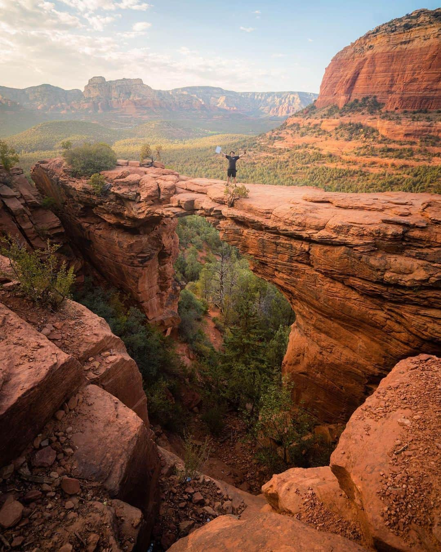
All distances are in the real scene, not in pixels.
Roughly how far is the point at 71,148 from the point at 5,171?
577 cm

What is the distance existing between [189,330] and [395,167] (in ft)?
121

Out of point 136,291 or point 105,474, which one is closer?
point 105,474

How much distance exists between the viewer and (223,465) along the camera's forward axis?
38.5 ft

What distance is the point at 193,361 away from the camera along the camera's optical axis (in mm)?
20500

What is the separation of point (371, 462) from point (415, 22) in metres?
74.6

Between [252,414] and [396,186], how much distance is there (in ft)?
105

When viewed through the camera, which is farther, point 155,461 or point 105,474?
point 155,461

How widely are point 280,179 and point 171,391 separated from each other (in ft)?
121

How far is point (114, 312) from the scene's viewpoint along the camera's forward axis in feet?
55.1

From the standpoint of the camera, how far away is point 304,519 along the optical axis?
5.75 m

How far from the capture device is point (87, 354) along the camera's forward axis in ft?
24.0

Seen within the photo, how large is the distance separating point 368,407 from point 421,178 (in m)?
34.8

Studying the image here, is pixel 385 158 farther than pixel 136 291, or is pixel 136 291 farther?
pixel 385 158

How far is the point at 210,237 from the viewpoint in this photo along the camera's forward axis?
4672 centimetres

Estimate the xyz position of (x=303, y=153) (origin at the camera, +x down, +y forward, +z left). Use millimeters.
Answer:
(-23838, 52031, -16064)

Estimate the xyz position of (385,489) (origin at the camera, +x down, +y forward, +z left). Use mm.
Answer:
(3789, 4766, -2939)

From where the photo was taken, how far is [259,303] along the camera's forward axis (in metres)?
25.4

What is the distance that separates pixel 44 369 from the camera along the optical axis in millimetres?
5457

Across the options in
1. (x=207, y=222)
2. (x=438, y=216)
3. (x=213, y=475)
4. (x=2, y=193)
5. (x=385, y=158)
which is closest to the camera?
(x=438, y=216)

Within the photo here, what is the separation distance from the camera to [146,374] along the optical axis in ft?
48.2

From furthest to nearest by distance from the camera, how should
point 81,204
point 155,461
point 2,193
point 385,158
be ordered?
point 385,158 > point 81,204 > point 2,193 > point 155,461

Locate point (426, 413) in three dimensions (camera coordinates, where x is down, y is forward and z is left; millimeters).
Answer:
(2987, 5840, -4483)
